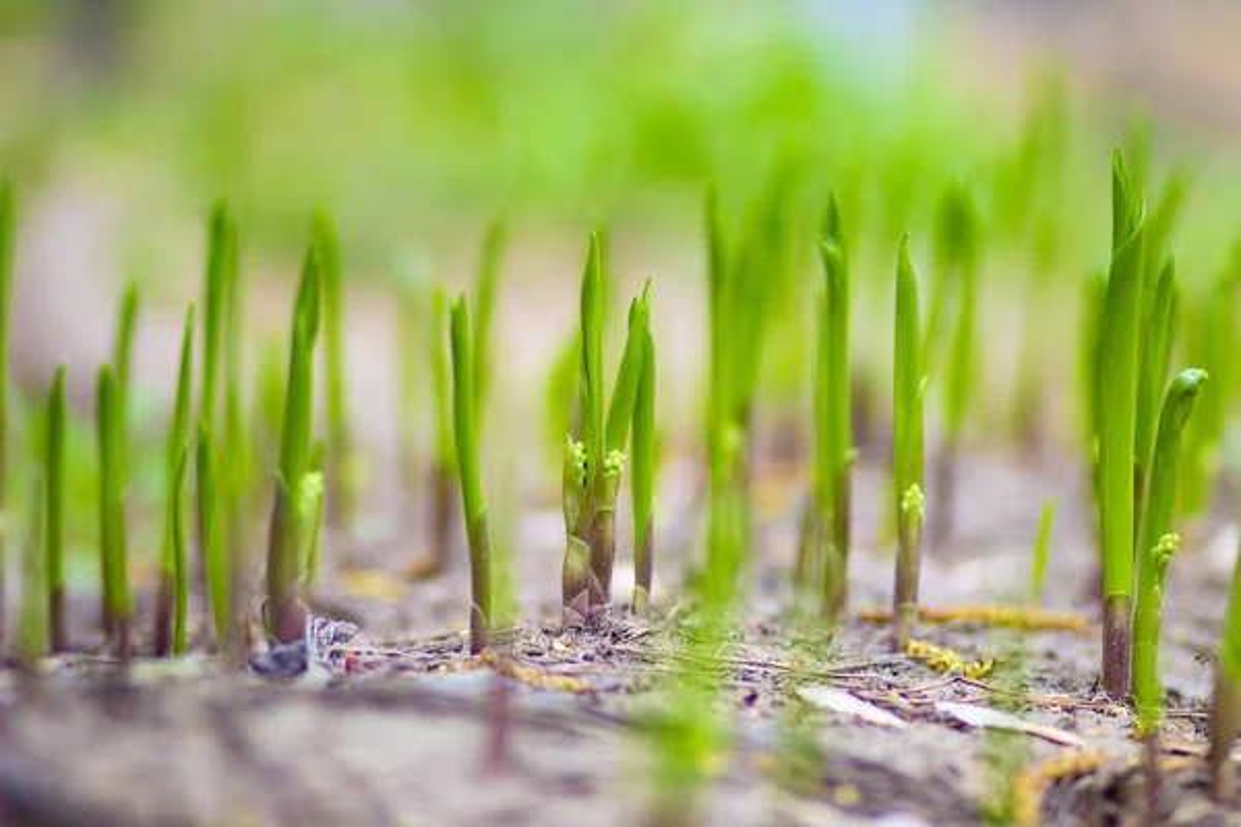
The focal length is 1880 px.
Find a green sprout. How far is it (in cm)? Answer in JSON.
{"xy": [1117, 424], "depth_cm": 44.4}
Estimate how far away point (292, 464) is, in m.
0.429
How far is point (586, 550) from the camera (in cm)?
45.4
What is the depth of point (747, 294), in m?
0.568
